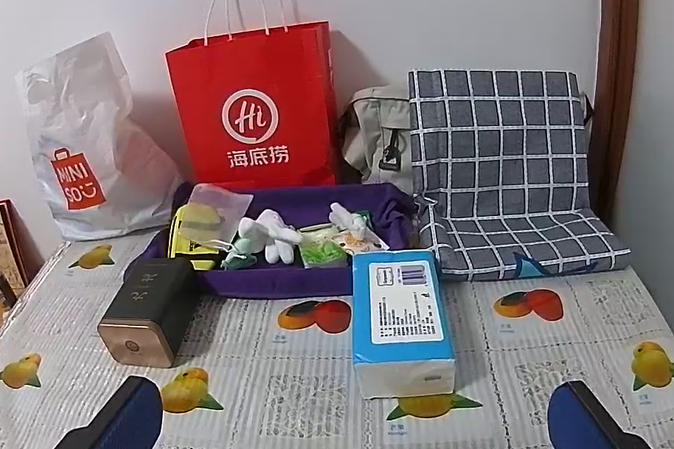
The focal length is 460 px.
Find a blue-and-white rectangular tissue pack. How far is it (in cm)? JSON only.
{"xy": [402, 347], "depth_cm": 38.9}
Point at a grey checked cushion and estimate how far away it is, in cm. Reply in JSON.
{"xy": [500, 150], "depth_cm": 60.4}
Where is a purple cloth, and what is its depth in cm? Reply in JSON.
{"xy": [299, 204], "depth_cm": 69.0}
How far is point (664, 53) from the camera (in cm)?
53.5
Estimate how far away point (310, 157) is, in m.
0.671
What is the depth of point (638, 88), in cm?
63.4
